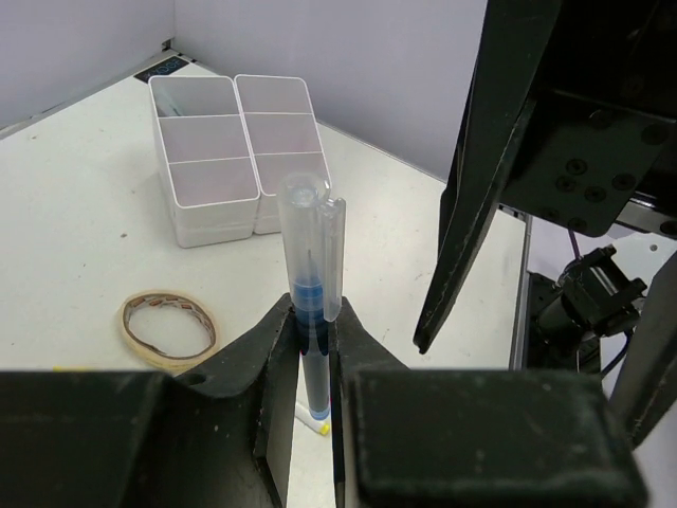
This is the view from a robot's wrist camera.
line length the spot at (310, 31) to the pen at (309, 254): 71.1 cm.
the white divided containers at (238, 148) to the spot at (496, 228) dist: 43.1 cm.
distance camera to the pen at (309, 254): 9.3 cm.
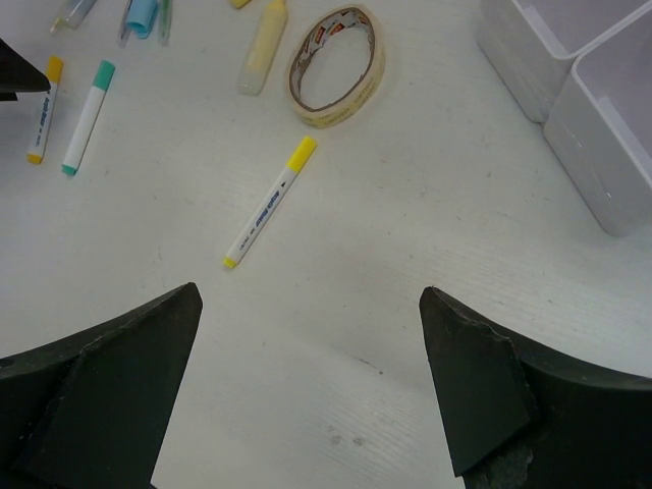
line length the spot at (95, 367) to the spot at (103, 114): 40.0 cm.
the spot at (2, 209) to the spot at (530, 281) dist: 50.1 cm.
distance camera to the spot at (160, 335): 11.4 cm.
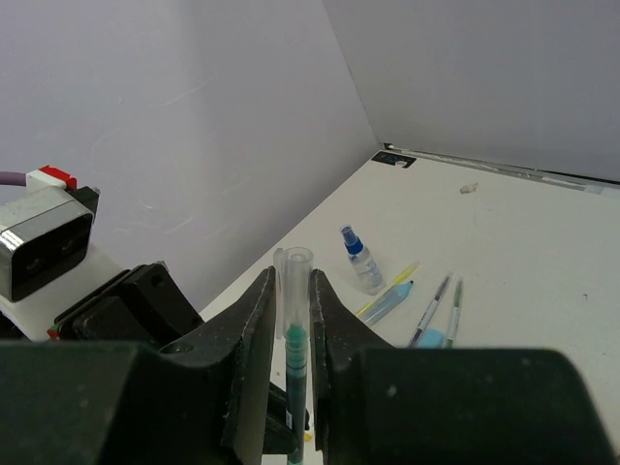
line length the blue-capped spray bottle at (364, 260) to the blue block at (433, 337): 13.6 cm.
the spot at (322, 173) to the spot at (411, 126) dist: 21.3 cm.
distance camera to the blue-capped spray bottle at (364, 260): 53.5 cm.
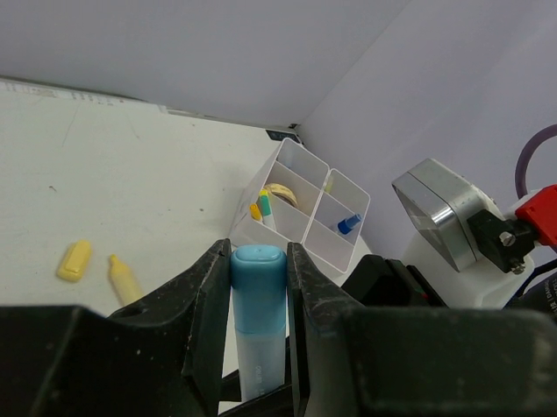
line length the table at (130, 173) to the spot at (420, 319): 53.0 cm.
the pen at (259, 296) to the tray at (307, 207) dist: 44.2 cm.
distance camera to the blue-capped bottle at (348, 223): 56.8 cm.
